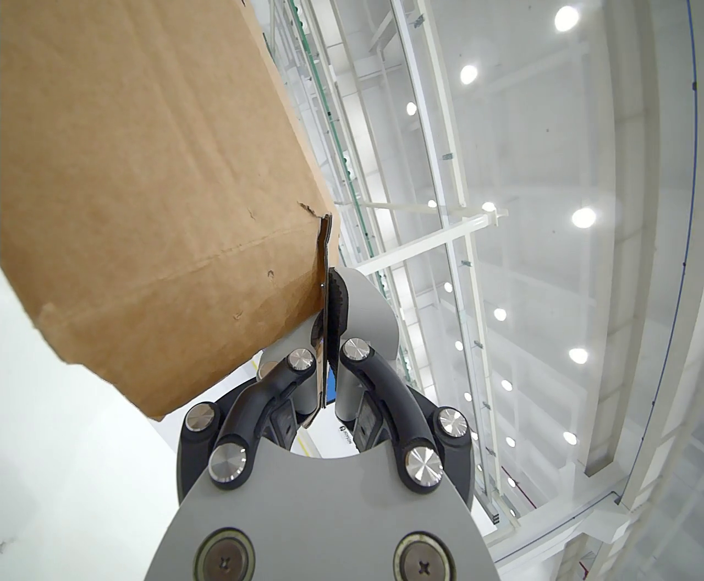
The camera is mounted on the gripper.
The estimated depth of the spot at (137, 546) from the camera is 1 ft.
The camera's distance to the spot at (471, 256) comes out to 13 ft.
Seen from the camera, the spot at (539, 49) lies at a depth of 7 ft.
